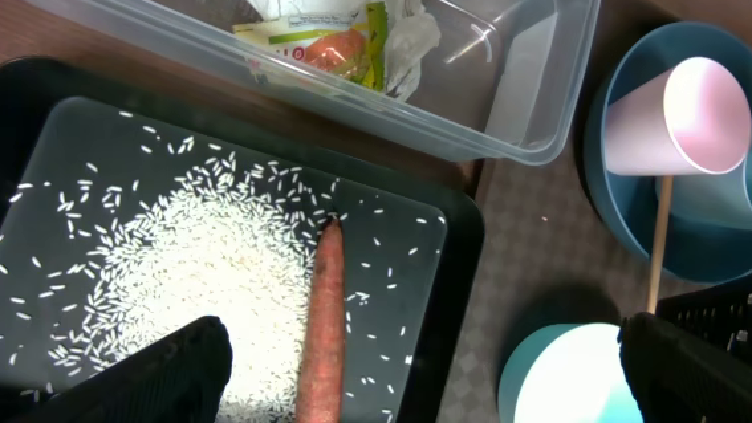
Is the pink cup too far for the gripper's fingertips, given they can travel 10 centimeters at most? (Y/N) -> Y
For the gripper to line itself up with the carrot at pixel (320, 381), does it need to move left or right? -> left
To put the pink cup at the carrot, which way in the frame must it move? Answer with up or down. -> down
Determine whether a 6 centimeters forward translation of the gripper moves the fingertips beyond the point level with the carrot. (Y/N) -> N
